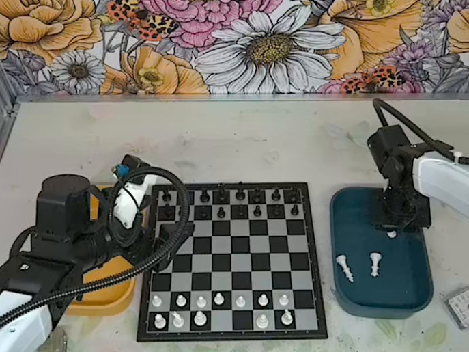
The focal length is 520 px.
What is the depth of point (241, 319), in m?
0.876
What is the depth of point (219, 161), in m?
1.123
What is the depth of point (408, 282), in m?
0.932
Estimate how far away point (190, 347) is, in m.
0.867
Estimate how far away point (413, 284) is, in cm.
93.0
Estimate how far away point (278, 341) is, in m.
0.870
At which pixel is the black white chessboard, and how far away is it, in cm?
(246, 269), 93.7 cm
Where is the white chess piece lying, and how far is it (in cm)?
(340, 257), 95.3 cm
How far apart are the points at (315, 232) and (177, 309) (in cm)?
30.1
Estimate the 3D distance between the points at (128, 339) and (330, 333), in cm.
34.2
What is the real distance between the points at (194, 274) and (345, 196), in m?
0.321
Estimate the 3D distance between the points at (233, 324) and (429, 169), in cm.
41.4
